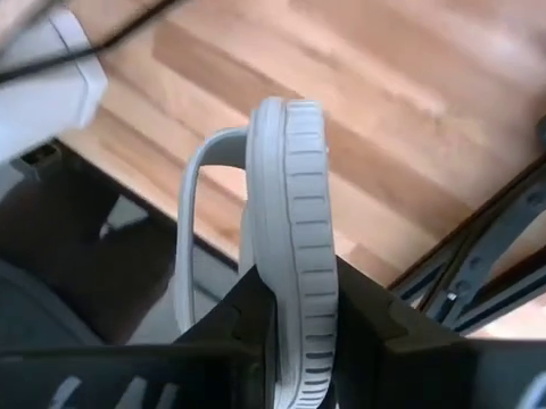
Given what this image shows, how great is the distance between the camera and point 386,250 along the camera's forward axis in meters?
0.342

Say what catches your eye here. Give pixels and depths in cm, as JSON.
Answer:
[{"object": "grey slide", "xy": [288, 227], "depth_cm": 8.9}]

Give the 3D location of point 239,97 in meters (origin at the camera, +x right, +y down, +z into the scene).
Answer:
(-0.029, -0.093, 0.319)

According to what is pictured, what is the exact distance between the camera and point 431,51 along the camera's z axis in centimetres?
23.9

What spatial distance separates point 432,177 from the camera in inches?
11.25

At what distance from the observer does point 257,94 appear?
31.0 cm

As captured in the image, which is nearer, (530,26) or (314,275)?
(314,275)

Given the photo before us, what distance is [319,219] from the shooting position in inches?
3.48

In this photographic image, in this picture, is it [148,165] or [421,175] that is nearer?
[421,175]

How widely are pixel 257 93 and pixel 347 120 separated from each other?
0.260 ft

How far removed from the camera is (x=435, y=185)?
28.8 centimetres

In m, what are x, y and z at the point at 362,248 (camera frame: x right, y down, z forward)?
(0.085, 0.042, 0.353)

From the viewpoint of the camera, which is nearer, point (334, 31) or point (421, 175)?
point (334, 31)

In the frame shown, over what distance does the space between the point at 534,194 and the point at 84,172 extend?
1.585 feet

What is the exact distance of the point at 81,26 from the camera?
34.8cm

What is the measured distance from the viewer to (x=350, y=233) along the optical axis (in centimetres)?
34.8

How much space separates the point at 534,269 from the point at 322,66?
218 mm

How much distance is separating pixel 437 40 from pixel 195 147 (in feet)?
0.768
